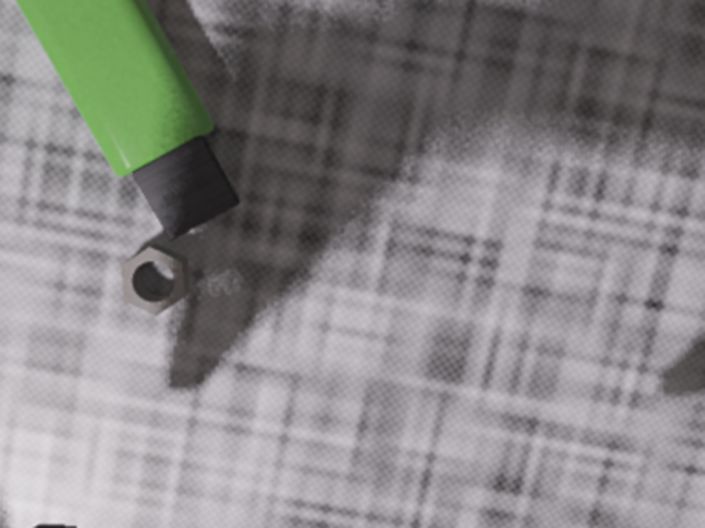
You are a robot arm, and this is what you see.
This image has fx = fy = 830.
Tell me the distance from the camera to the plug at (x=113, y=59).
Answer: 0.120 m
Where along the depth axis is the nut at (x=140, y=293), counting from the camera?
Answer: 0.133 m
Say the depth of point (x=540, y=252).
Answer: 0.136 m
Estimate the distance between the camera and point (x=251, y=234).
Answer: 0.134 m
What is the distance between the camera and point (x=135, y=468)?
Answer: 0.141 m
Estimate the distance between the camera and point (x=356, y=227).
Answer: 0.135 m
